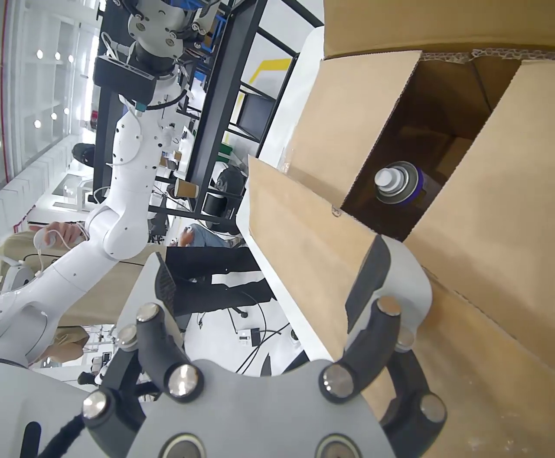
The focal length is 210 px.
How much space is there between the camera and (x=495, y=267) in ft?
0.319

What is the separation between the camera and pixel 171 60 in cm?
29.7

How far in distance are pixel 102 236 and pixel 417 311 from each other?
1.732ft

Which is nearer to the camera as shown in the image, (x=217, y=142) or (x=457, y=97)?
(x=457, y=97)

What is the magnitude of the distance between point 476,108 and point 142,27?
39.2 cm

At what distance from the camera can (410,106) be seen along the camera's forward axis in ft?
0.686

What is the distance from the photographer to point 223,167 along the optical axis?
145.9 cm

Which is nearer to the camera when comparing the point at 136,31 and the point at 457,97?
the point at 457,97

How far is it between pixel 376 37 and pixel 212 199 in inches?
54.23

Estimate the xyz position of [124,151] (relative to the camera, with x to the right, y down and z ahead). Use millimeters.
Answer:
(-267, -145, 370)

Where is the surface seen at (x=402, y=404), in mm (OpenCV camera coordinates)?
(43, 56, 64)

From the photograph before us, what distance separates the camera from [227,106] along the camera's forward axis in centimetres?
67.8

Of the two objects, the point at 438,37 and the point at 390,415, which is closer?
the point at 390,415

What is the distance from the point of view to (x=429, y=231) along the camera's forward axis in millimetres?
125

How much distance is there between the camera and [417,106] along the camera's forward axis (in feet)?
0.668

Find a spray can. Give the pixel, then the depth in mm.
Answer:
(397, 181), 180 mm

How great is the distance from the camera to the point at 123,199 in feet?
1.355

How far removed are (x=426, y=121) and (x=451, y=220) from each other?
0.178 metres
